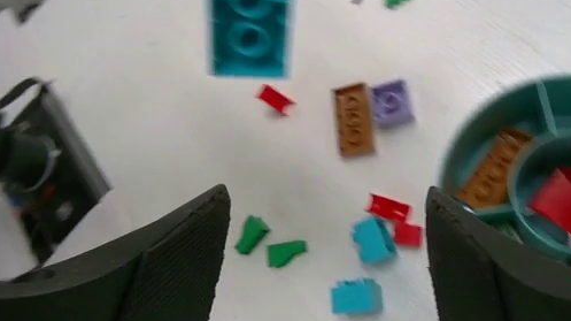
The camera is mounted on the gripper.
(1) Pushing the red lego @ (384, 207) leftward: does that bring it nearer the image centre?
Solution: yes
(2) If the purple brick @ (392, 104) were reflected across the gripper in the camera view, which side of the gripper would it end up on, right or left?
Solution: left
